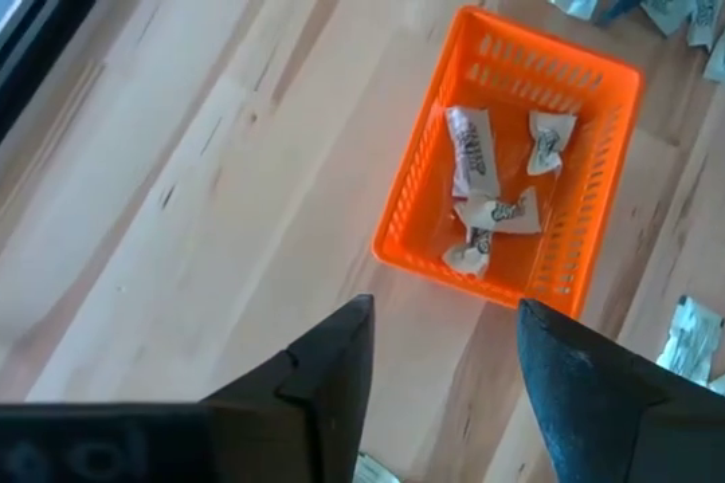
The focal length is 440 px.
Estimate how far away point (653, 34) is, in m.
0.312
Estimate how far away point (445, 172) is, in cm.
28.4
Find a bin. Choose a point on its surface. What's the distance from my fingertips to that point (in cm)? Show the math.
Where the fingertips would meet: at (452, 322), depth: about 11.0 cm
Bin: at (517, 161), depth: about 29.0 cm
Forward = object depth - fingertip depth = 29.0 - 11.0 = 18.0 cm
Right of the fingertips: about 6.0 cm
Down from the fingertips: about -7.5 cm
Distance = sqrt(forward^2 + right^2 + down^2) = sqrt(18.0^2 + 6.0^2 + (-7.5)^2) = 20.4 cm
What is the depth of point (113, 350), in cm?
25.7
